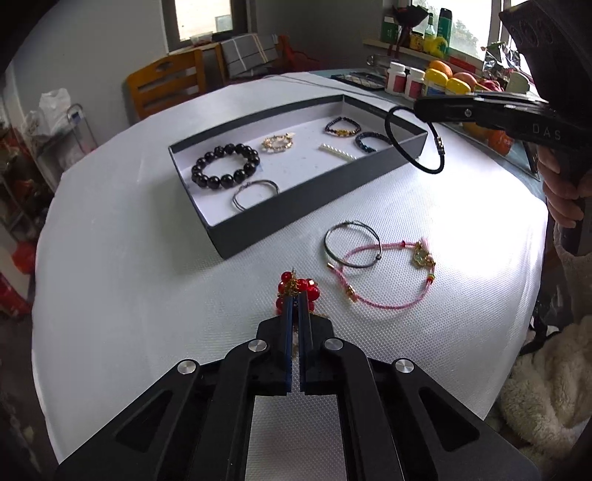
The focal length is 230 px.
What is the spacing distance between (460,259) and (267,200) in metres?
0.18

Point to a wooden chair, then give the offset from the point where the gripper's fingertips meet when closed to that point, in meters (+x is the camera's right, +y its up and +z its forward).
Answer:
(166, 85), offset (-0.663, 0.849, 0.682)

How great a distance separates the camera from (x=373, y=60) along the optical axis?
2.009 feet

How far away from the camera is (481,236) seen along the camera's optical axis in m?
0.19

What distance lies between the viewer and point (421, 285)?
0.16m

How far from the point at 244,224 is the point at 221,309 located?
6.5 centimetres

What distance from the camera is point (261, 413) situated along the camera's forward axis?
11.1 centimetres

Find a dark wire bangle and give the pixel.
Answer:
[351,244]

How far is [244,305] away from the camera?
15.6 cm

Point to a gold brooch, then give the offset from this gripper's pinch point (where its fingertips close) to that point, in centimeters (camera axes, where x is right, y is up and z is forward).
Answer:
(277, 142), offset (-2.4, 17.1, 15.0)

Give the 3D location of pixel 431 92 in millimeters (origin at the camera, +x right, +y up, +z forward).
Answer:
(321, 362, 378)

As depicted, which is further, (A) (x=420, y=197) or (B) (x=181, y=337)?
(A) (x=420, y=197)

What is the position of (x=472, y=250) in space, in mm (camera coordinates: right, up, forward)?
(177, -6, 178)

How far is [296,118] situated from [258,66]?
1004 mm

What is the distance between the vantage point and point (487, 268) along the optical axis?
6.49 inches

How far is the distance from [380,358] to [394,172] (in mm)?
210

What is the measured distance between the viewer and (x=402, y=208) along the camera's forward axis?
21.1cm

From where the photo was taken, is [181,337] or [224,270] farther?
[224,270]

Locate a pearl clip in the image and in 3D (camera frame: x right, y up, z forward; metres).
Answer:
(337, 152), at (0.050, 0.113, 0.260)

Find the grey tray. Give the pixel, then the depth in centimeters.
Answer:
(309,198), 18.9 centimeters

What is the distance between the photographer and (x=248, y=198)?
0.22 m

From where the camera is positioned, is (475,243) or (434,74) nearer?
(475,243)

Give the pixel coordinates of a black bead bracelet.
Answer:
(226, 166)
